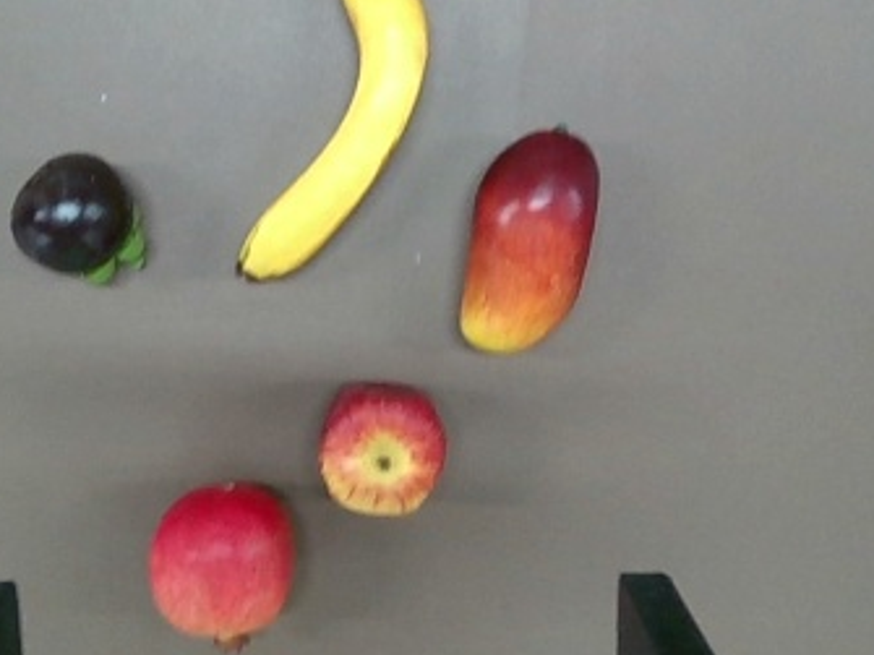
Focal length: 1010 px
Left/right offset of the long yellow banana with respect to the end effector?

Right by 0.7 cm.

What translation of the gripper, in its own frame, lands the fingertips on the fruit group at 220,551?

Left by 7.5 cm, down by 13.5 cm, forward by 33.1 cm.

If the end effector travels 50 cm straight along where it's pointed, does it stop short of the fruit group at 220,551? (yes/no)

No.

